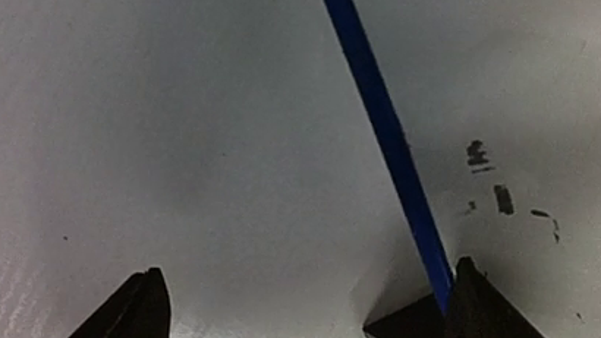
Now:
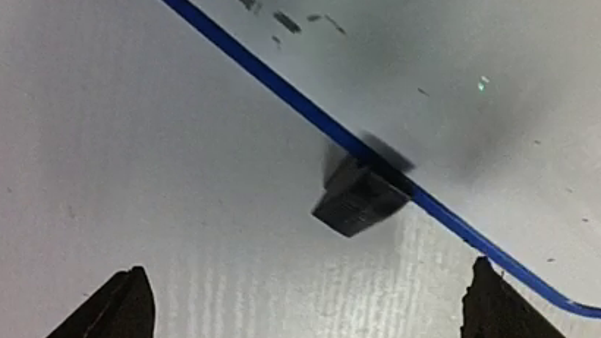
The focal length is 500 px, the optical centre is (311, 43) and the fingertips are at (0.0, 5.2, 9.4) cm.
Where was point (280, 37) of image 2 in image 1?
[480, 206]
